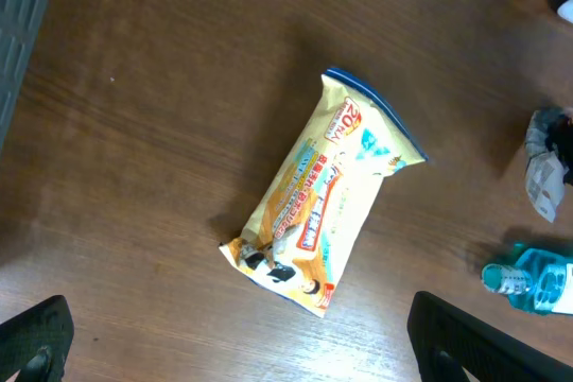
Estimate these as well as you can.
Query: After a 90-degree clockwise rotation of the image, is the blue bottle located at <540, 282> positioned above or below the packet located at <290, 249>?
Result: Below
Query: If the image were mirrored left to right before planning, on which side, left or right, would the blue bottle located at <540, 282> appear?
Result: Left
